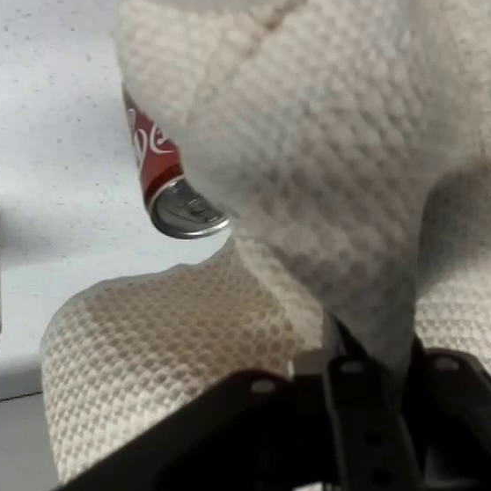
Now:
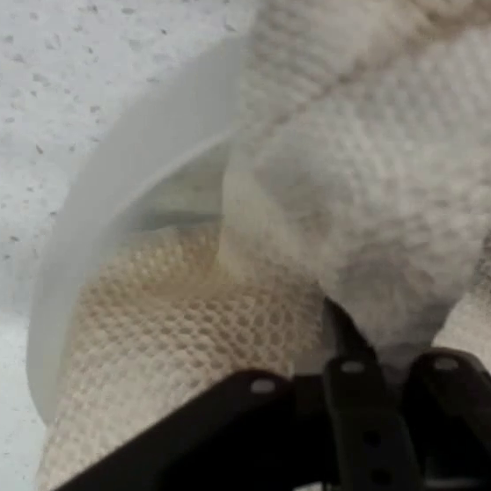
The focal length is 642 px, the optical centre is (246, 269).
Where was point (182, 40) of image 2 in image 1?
out of view
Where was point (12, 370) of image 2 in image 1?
hidden
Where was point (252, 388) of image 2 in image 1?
on the gripper
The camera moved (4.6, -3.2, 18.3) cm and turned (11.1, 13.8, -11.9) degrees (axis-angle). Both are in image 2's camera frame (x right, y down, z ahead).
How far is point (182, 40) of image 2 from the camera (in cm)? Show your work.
In image 1: out of view, so can't triangulate
Depth ≈ 21.1 cm
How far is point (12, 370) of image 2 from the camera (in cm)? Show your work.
In image 1: hidden, so can't triangulate
Depth ≈ 31.9 cm
